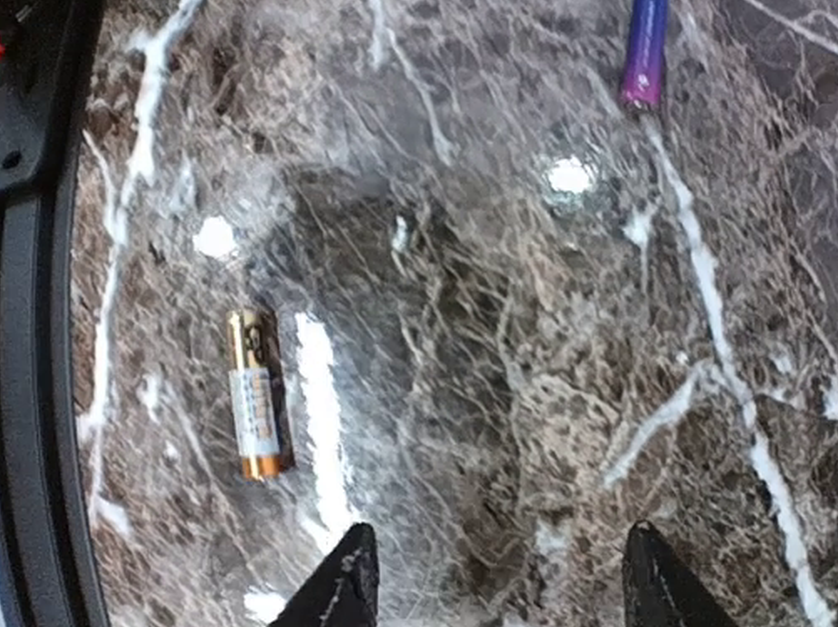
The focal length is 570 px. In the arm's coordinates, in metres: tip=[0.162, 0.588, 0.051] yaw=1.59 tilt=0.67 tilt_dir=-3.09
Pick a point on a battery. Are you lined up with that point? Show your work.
Battery: at (251, 328)
Going straight down, the gripper lands at: (505, 508)
Error right in the image ≈ -0.067 m
Error up in the image ≈ 0.044 m
Image right, in the arm's axes = (cos(yaw), sin(yaw)) = (cos(1.59), sin(1.59)) = (-0.019, 1.000)
Image up, in the arm's axes = (-sin(yaw), cos(yaw)) = (-1.000, -0.019)
Move = error right · image right + error up · image up = -0.067 · (-0.019, 1.000) + 0.044 · (-1.000, -0.019) = (-0.043, -0.068) m
Target = tip + move = (0.162, 0.588) + (-0.043, -0.068) = (0.119, 0.520) m
Distance to move = √((-0.043)² + (-0.068)²) = 0.080 m
Lined up (within 0.02 m)? 0.080 ≥ 0.02, so no
